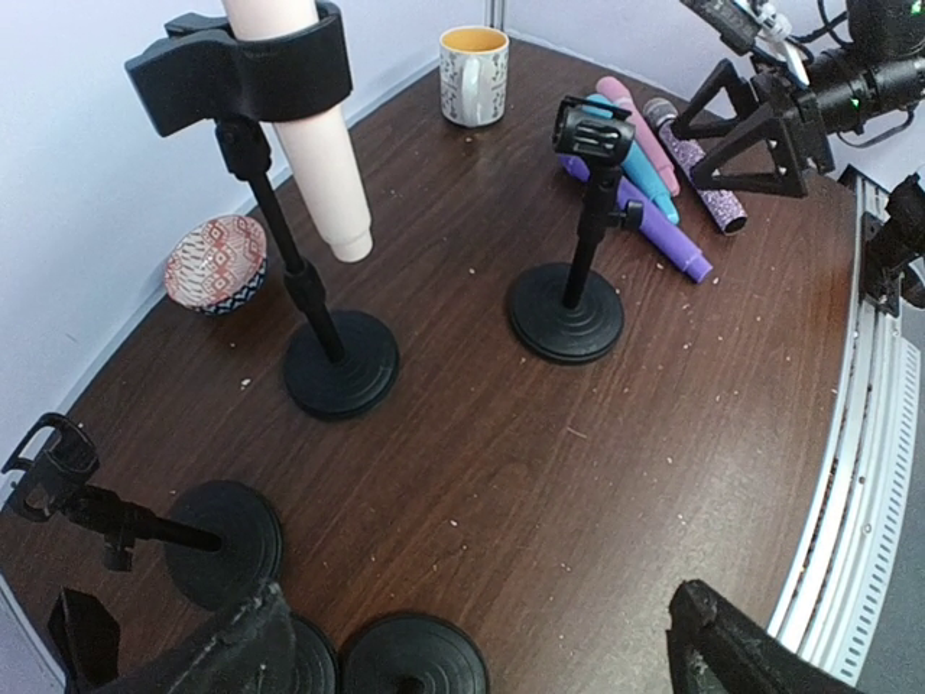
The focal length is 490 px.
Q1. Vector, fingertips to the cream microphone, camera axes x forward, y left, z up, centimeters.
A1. (10.5, 7.3, 15.2)

